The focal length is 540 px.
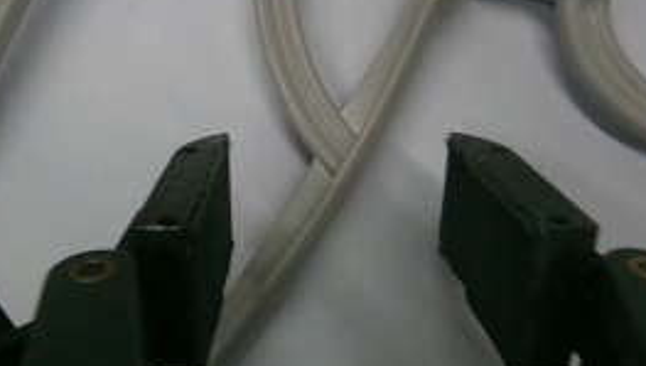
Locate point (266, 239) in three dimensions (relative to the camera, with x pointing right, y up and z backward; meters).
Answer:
(-0.012, -0.012, -0.114)

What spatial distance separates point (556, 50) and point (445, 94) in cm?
2.8

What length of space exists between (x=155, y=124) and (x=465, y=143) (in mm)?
70

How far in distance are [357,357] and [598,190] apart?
6.2cm

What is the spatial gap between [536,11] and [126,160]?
0.336ft

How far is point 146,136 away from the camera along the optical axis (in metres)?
0.122

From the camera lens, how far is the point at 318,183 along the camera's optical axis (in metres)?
0.116

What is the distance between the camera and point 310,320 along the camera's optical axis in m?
0.112

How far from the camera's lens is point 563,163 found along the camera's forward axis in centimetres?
11.8

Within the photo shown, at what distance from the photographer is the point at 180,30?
0.128 metres

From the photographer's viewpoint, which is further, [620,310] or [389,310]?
[389,310]

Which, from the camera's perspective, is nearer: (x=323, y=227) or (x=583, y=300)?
(x=583, y=300)

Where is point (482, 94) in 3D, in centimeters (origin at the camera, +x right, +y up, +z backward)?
(3.6, 2.0, -12.2)

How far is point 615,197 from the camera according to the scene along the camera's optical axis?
116 millimetres

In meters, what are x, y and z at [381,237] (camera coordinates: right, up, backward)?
(0.012, -0.011, -0.116)

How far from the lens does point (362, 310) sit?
11.2cm

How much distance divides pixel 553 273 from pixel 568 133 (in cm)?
6.0

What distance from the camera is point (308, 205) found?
0.116m

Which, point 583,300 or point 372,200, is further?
point 372,200

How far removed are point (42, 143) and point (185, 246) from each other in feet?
0.247

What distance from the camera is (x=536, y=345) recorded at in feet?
0.244
